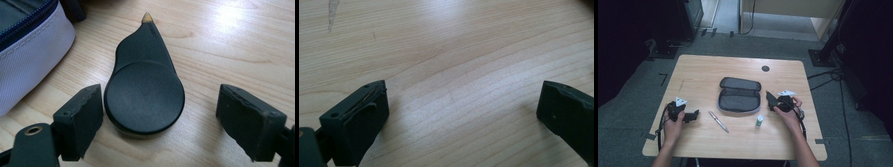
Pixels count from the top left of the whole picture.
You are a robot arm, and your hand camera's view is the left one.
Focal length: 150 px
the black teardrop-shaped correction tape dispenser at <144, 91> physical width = 4.9 cm.
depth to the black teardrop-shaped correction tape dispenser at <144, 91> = 9.1 cm.
